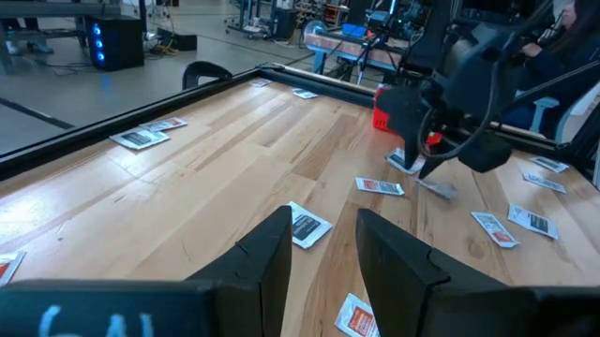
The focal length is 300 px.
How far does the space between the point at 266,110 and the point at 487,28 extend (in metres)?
0.390

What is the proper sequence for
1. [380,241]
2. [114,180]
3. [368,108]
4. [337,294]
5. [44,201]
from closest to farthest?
[380,241]
[337,294]
[44,201]
[114,180]
[368,108]

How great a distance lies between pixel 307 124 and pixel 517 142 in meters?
0.474

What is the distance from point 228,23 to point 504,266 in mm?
5490

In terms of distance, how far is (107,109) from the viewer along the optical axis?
2.166 metres

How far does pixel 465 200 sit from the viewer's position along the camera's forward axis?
429mm

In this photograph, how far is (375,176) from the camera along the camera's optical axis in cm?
44.1

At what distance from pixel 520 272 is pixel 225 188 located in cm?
33.7

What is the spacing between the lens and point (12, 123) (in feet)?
5.937

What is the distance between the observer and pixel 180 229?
11.51 inches

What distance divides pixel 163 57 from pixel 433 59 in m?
3.566

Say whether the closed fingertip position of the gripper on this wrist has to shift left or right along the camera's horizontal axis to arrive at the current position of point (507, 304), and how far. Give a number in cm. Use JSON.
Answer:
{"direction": "right", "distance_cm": 1.8}

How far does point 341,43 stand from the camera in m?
1.677

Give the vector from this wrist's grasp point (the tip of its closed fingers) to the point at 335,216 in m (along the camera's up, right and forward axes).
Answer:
(-0.032, 0.027, 0.237)

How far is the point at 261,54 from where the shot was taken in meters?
3.699

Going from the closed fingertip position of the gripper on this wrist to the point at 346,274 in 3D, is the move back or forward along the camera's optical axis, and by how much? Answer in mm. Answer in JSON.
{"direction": "forward", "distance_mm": 169}

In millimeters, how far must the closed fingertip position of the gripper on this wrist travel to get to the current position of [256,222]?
219

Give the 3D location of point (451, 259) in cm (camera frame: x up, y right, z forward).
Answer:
(-2.0, 3.4, 6.9)

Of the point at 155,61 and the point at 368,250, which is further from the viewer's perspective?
the point at 155,61

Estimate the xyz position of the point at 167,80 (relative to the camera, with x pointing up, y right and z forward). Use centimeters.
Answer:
(87.2, -128.1, 286.2)

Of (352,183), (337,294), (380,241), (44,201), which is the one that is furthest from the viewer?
(352,183)

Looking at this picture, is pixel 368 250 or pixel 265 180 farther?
pixel 265 180

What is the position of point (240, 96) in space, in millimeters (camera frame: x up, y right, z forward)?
(156, -128, 629)

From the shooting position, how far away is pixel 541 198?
47.5 cm

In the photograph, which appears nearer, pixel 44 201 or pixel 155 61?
pixel 44 201

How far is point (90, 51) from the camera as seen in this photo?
9.173 ft

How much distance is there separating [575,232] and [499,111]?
257 millimetres
